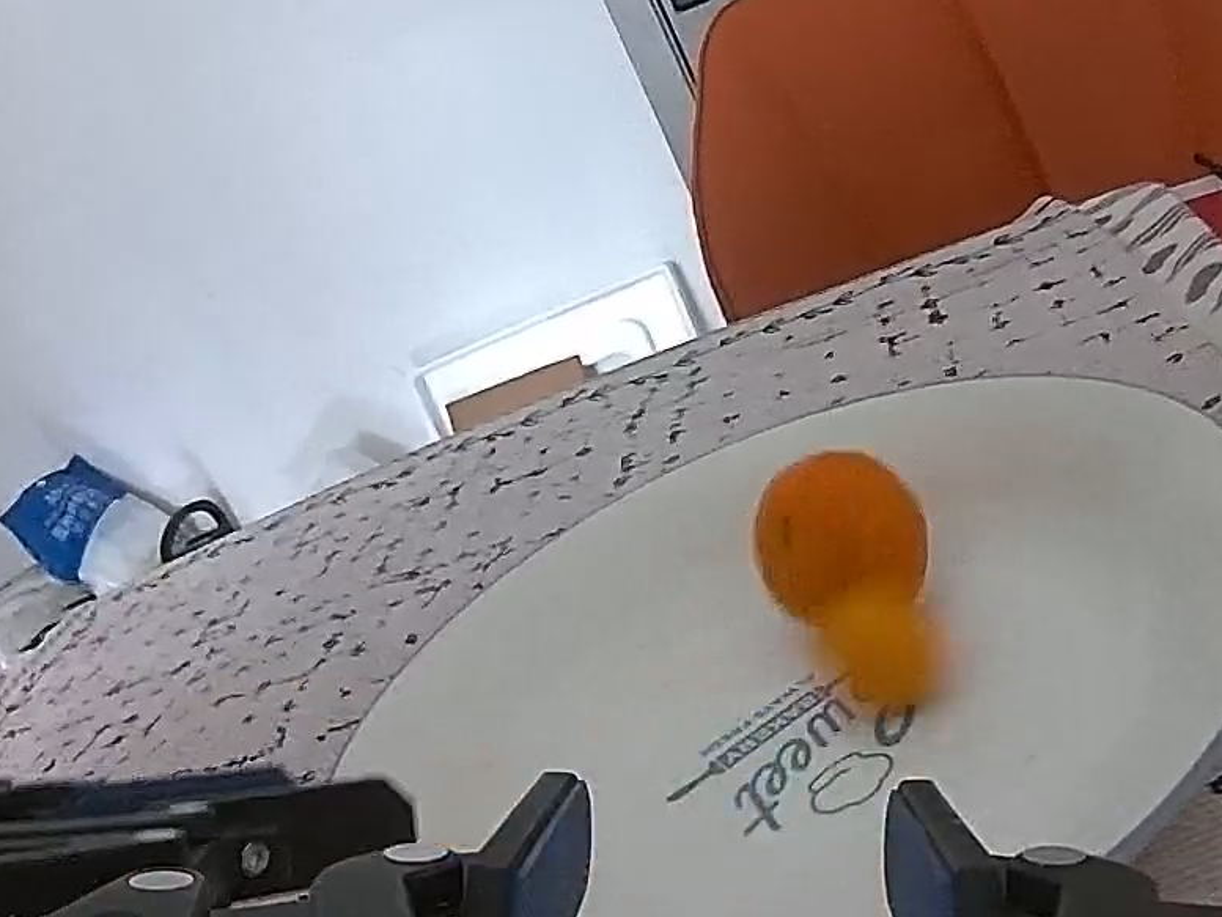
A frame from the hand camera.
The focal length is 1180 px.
Compute the depth of the small orange seen at (842, 524) in camera coordinates.
From where the picture was taken, the small orange seen at (842, 524) is about 26.4cm away.
How wide is the small orange seen at (842, 524), so I know how far to open the claw?
The span of the small orange seen at (842, 524) from edge to edge is 3.9cm.
how far away is the white plate seen at (1104, 587) from the small orange seen at (842, 524)
The distance of the small orange seen at (842, 524) from the white plate seen at (1104, 587) is about 6.1cm.
